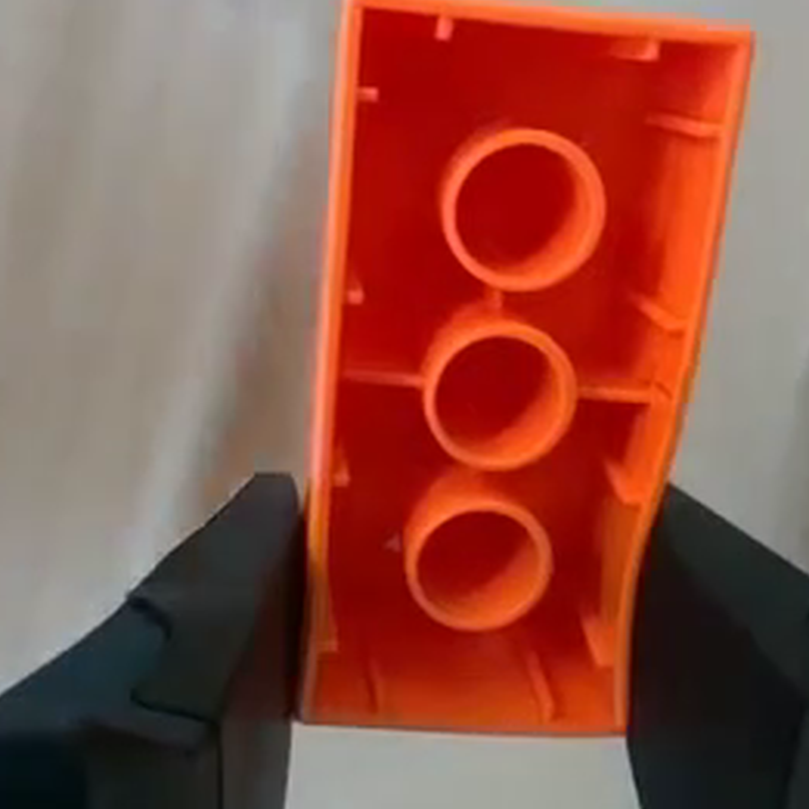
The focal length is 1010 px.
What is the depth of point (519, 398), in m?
0.090
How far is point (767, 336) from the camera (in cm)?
16.6
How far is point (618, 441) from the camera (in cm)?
9.1
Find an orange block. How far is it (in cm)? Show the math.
Location: (534, 122)
Edges: (483, 729), (549, 7)
Size in pixels = sqrt((549 - 483)**2 + (729 - 7)**2) = 725 px
True size ~ 6.4 cm
Depth = focal length * true size / size in pixels = 1010 * 6.4 / 725 = 8.9 cm
